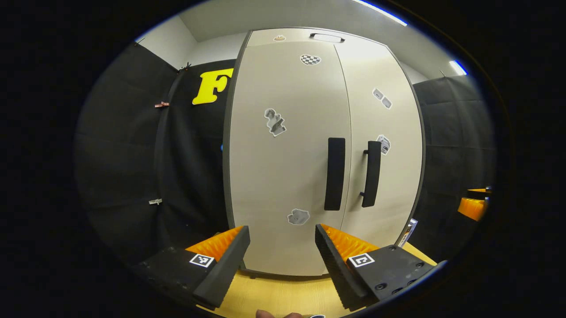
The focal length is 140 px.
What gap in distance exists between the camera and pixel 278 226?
0.883 feet

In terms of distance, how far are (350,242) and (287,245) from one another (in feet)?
0.75

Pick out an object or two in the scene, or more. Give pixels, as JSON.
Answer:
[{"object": "bright light strip", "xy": [381, 11]}]

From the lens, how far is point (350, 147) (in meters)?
0.24

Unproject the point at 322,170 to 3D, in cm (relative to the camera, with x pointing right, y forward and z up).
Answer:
(7.4, 25.5, -1.9)

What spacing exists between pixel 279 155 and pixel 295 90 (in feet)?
0.51

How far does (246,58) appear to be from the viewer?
0.864ft

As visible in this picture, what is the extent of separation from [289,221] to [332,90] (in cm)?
31.8

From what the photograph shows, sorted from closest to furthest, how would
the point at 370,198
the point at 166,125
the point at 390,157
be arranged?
the point at 370,198, the point at 390,157, the point at 166,125

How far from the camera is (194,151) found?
2.467 ft

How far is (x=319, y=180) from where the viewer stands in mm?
256

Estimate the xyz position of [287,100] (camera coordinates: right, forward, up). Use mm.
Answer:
(10, 256, 136)

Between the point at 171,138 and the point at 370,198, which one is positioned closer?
the point at 370,198

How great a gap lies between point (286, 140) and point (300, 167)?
6.2 cm

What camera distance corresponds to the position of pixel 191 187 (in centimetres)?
75.5

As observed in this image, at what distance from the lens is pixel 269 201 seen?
0.882ft

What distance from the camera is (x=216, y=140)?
2.537 feet

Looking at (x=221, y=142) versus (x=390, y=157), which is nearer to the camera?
(x=390, y=157)
